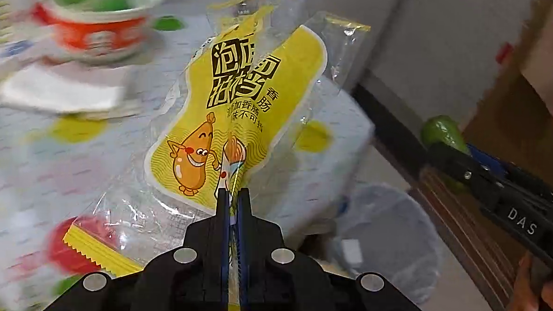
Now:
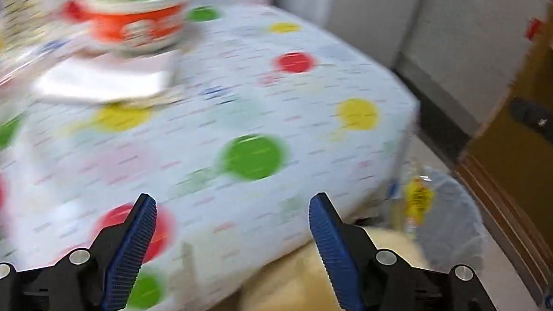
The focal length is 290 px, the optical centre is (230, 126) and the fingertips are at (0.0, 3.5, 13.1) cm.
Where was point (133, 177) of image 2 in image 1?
[86, 189]
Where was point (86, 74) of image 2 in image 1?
[47, 84]
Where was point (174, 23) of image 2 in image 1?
[136, 34]
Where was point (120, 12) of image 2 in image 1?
[83, 21]
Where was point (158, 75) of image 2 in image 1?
[114, 89]
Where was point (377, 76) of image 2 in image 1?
[334, 98]
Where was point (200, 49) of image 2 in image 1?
[159, 62]
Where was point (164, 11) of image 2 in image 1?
[127, 23]
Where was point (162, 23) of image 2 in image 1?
[124, 34]
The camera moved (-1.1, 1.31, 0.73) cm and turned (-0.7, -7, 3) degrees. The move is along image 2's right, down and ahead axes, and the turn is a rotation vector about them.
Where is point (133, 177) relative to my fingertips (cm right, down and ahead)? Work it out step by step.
Match in image 1: (86, 189)
Lens distortion: too large to triangulate
Estimated depth ≈ 19.4 cm
Right of the camera ≈ -6.8 cm
Down from the camera ≈ 3.6 cm
From the fingertips = (right, down, depth) - fingertips = (-6.8, 3.6, 19.4) - (0.0, 3.5, 13.1) = (-6.8, 0.1, 6.3) cm
Between the fingers? no
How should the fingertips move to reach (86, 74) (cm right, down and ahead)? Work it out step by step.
Match in image 1: (47, 84)
Lens distortion: significant, but it mostly cancels in the depth
Corrected for the turn = (47, 84) rotated by (0.7, 7, -3) degrees = (91, 91)
Shift in y = 91 - 74 = 17 px
Pixels from centre = 91 - 126 = -35 px
Depth = (focal length × move down - pixels from centre × move ahead) / shift = (290 × 1.31 - (-35) × 0.73) / 17 = (379.9 - (-25.55)) / 17 = 405.45 / 17 = 23.8 cm
Right of the camera ≈ -13.1 cm
Down from the camera ≈ -4.7 cm
From the fingertips = (right, down, depth) - fingertips = (-13.1, -4.7, 23.8) - (0.0, 3.5, 13.1) = (-13.1, -8.2, 10.7) cm
Between the fingers? no
